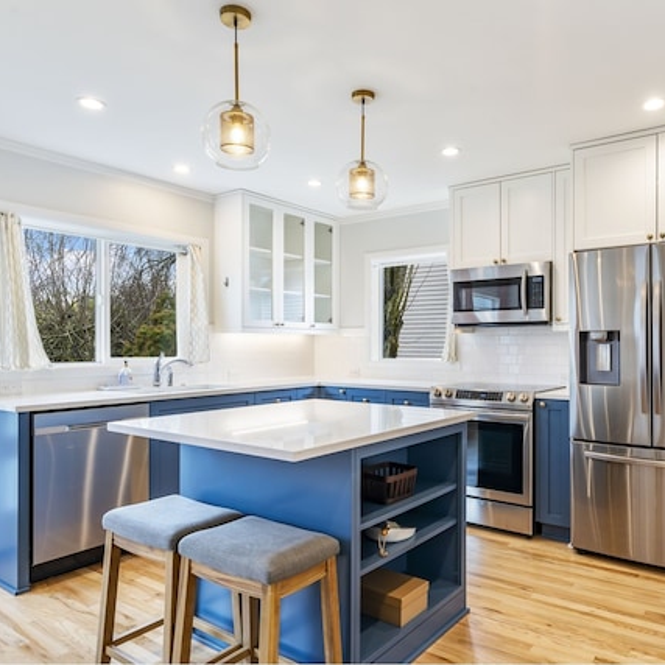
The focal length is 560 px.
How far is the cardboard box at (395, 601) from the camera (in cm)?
229.1
